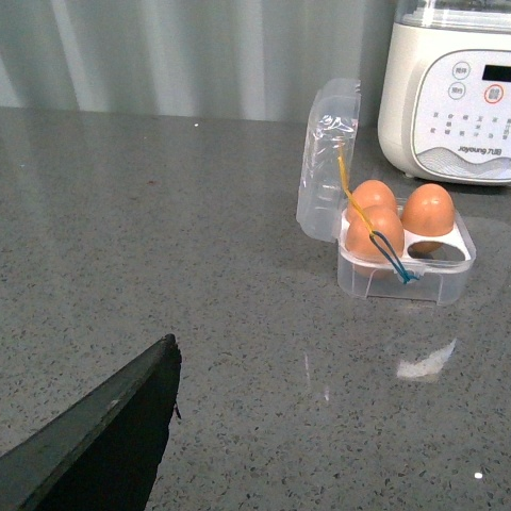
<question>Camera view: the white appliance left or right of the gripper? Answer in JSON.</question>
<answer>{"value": "right"}</answer>
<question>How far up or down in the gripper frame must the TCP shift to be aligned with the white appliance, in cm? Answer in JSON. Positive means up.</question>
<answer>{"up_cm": 2}</answer>
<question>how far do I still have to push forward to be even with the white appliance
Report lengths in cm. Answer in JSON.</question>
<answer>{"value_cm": 38}</answer>
